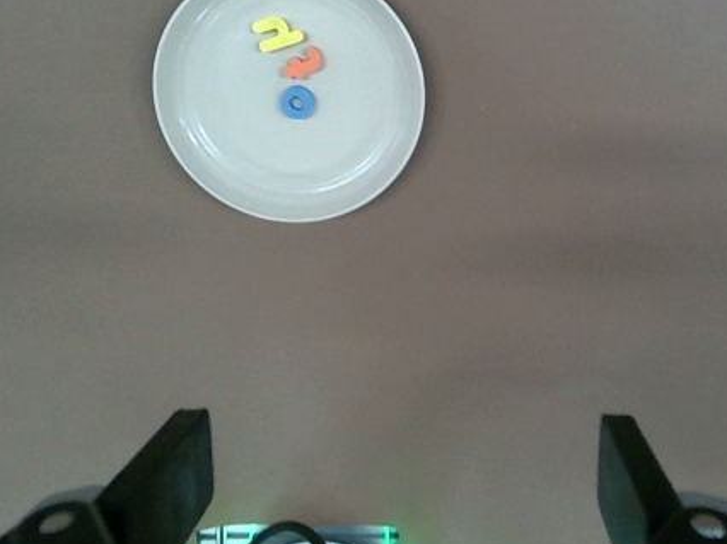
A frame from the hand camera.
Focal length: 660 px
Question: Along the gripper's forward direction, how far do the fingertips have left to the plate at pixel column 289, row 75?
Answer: approximately 0.354 m

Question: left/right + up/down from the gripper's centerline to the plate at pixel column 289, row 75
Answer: 0.112 m to the left, 0.105 m up

